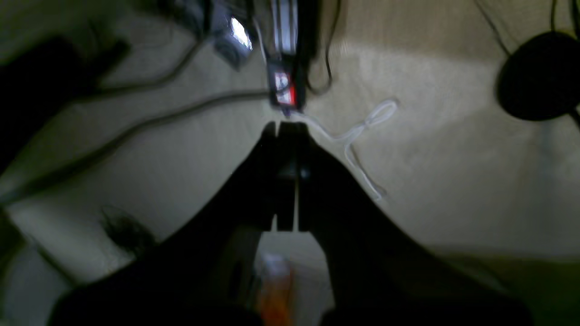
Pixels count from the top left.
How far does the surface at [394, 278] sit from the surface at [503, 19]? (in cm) 22.0
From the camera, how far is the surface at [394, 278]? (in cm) 5.0
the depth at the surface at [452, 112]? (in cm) 22.1
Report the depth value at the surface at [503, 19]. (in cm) 17.5
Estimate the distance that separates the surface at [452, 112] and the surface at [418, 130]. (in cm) 3.1
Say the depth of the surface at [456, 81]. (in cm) 20.6
